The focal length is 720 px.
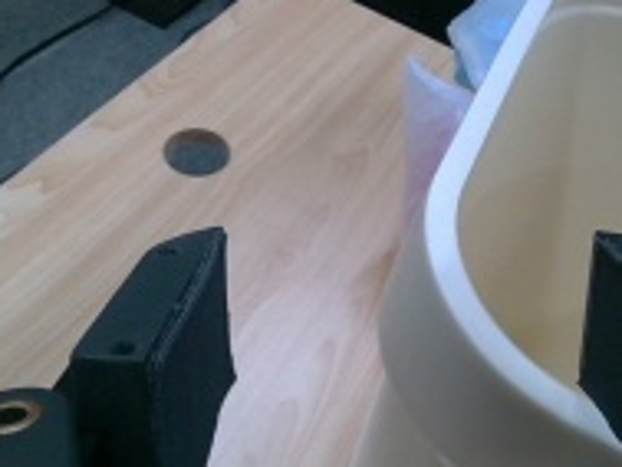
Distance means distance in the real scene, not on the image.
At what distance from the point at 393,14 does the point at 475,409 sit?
154.9cm

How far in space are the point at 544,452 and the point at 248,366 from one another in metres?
0.349

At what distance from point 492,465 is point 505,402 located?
12 mm

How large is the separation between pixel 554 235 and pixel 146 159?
33.2cm

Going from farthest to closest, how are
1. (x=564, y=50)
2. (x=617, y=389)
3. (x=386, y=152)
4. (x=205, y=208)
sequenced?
(x=386, y=152) → (x=205, y=208) → (x=564, y=50) → (x=617, y=389)

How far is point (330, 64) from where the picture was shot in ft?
2.046

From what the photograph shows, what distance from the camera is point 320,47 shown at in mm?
636

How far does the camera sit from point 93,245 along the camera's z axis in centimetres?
47.9

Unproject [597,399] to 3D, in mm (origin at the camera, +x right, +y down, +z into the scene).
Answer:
(39, 23, 95)

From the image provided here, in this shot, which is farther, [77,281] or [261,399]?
[77,281]

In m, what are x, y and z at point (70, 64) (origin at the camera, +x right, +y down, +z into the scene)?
(-0.504, -0.357, 1.535)

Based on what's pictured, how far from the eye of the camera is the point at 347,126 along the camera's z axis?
57.8 centimetres

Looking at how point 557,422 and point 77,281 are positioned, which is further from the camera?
point 77,281

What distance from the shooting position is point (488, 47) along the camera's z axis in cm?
42.4

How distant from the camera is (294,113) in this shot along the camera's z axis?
58.1cm

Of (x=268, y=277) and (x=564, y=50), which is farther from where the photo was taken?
(x=268, y=277)

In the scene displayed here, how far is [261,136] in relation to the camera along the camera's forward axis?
0.559 meters

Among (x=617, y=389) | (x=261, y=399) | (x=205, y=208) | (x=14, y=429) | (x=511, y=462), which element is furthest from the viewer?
(x=205, y=208)

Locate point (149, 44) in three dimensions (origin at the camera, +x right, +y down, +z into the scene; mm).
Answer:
(-353, -416, 1598)

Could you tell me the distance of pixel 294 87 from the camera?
0.599 meters

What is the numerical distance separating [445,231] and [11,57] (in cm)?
158.1

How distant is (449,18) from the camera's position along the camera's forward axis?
149.7 centimetres

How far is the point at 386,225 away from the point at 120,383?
1.499 feet
